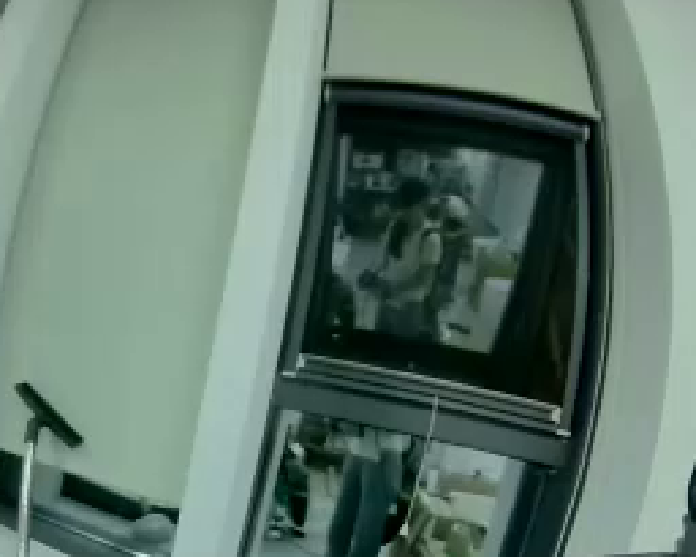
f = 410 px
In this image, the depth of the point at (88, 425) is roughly 83.9 cm.
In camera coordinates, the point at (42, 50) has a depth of 113.2 cm.
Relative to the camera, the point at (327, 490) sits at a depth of 107.2 cm.
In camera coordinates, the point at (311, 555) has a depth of 101.3 cm.
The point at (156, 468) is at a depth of 81.4 cm.
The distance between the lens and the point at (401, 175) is 118.7 cm.
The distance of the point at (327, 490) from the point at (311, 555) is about 20.4 cm.
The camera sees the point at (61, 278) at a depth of 96.7 cm.
